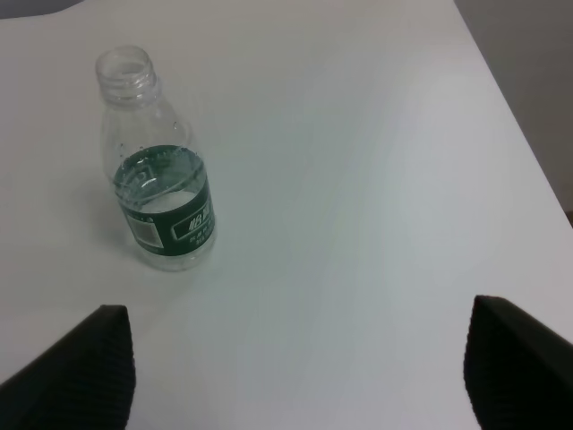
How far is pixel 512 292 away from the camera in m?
0.374

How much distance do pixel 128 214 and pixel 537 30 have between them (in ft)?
2.121

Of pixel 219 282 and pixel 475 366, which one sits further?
pixel 219 282

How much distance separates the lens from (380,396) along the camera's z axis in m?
0.333

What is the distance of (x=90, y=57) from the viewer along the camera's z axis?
54.3 cm

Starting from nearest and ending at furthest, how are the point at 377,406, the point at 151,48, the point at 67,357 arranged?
the point at 67,357
the point at 377,406
the point at 151,48

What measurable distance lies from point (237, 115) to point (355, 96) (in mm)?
111

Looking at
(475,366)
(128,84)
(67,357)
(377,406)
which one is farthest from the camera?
(377,406)

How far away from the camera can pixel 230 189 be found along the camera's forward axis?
436 mm

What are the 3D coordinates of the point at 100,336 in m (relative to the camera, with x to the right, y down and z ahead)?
(-0.033, 0.021, 0.099)

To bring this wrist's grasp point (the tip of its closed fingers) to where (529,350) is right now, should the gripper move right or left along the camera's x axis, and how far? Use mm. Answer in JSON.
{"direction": "right", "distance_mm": 38}

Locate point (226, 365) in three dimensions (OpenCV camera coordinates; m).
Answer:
(-0.037, 0.094, 0.346)

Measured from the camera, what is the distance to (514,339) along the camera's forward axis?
101mm

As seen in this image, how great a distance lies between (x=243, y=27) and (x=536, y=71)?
47.2 centimetres

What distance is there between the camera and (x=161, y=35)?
564mm

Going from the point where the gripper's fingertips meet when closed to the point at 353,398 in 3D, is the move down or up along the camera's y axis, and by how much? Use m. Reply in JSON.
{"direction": "down", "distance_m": 0.079}

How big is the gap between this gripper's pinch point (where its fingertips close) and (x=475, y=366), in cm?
3.7

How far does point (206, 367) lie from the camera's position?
346mm

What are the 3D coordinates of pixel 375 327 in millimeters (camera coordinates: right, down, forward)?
(61, 73, 360)

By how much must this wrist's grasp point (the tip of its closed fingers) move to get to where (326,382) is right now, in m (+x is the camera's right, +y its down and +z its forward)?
(0.021, 0.072, 0.219)

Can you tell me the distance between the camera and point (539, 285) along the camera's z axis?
0.377 meters

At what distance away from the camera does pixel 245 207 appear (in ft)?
1.391

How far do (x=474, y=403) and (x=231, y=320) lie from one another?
26.0 centimetres

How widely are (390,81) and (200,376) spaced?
0.323 m

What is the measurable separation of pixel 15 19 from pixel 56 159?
0.229m

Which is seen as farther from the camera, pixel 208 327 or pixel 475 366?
pixel 208 327
